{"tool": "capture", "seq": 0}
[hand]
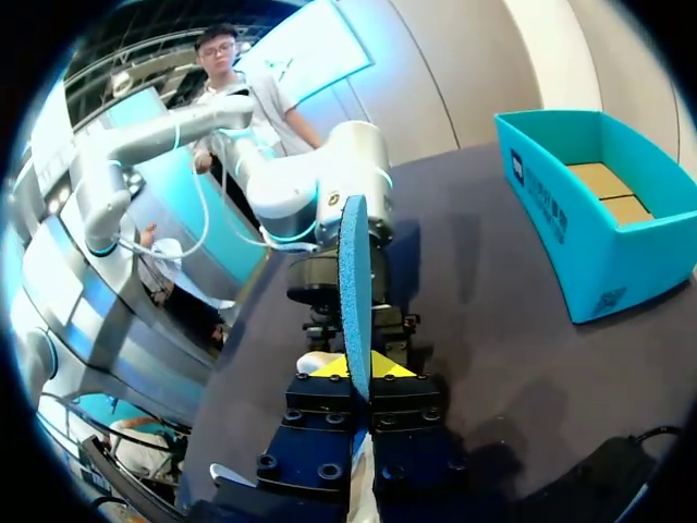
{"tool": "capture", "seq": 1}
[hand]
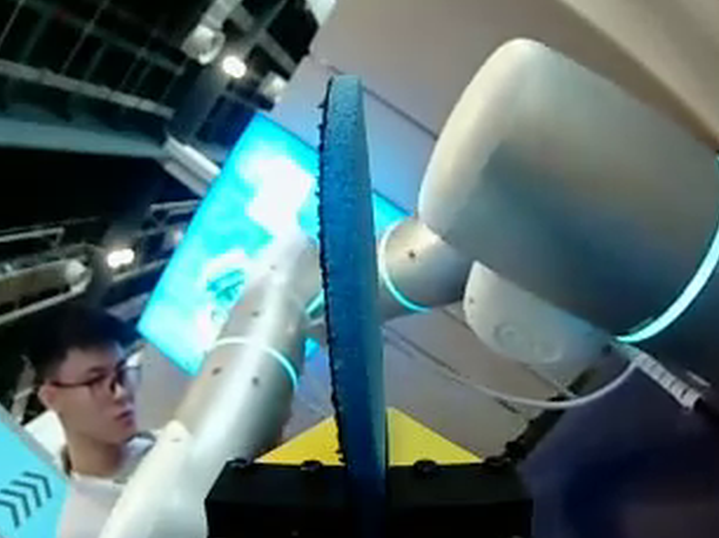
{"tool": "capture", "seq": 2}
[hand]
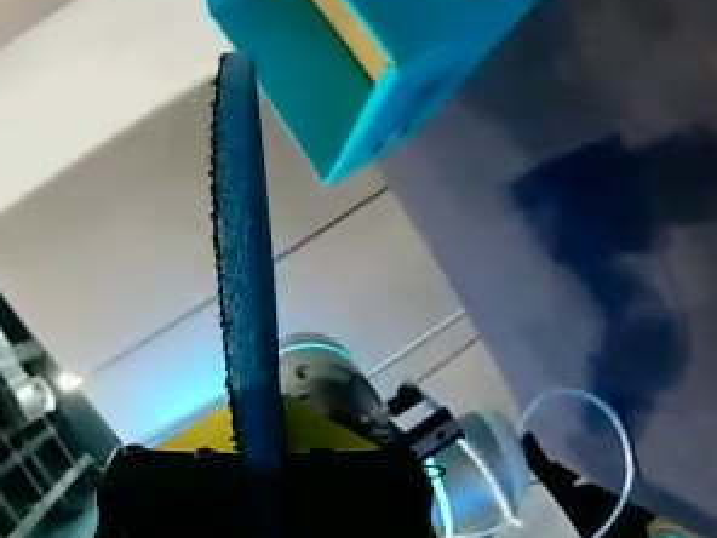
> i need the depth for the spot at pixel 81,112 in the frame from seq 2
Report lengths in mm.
1439
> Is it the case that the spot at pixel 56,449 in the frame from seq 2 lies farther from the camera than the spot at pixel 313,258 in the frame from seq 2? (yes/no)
Yes.
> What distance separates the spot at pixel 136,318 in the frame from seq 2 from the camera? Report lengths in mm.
1739
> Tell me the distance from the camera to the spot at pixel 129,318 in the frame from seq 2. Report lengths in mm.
1725
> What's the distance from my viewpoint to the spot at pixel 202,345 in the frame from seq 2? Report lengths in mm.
1860
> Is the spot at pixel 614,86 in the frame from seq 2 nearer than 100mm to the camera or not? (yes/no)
No.
